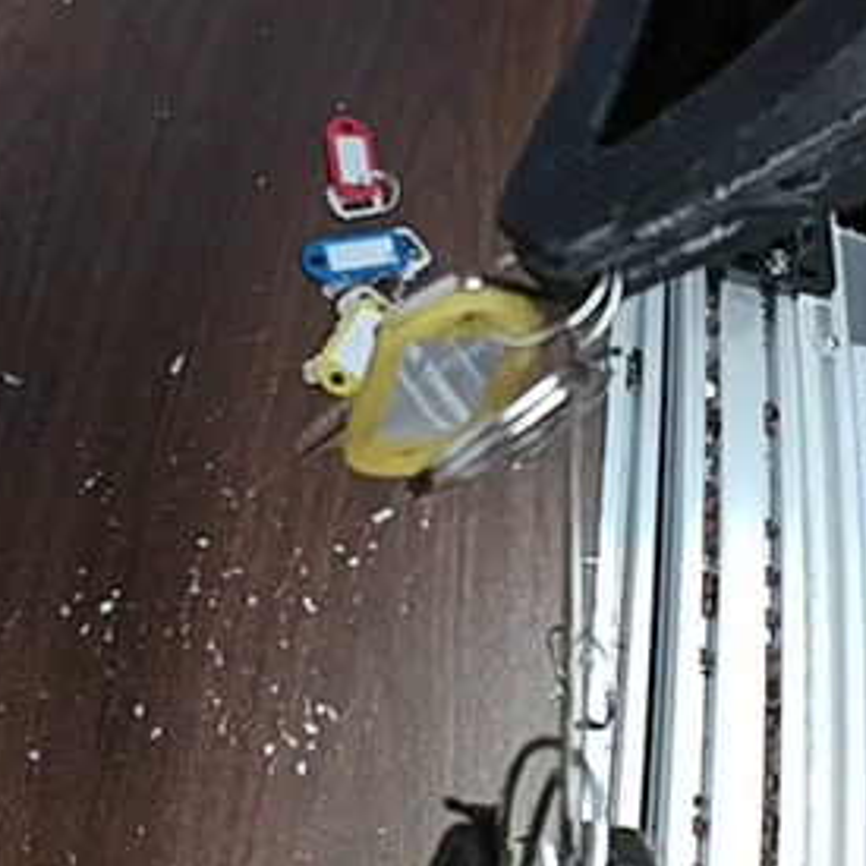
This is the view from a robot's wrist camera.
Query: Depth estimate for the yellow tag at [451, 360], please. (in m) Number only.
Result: 0.127
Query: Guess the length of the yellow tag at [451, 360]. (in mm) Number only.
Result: 28
